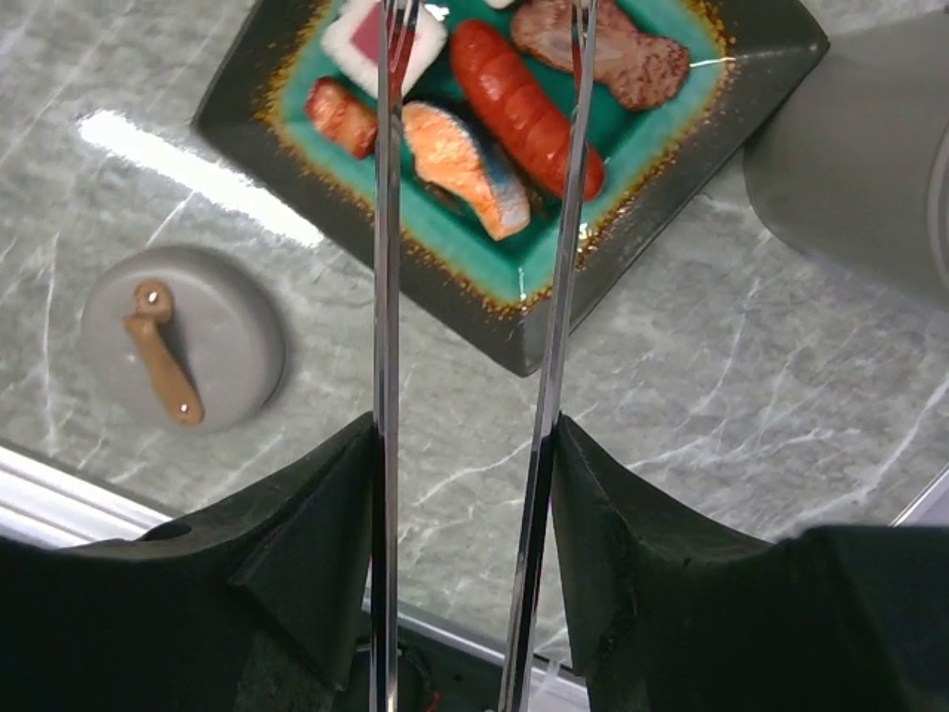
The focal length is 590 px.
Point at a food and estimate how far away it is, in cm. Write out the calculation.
Pixel: (501, 89)
Opposite edges: (488, 127), (540, 87)
Size in pixels = sqrt((540 - 488)**2 + (127 - 87)**2) = 66 px
Real size ~ 2.7 cm
Depth = focal length * real size / size in pixels = 590 * 2.7 / 66 = 24.1 cm
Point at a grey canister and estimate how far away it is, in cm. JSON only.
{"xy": [848, 166], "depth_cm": 20.8}
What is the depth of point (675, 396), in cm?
33.9
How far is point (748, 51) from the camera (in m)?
0.253
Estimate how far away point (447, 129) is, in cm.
26.0
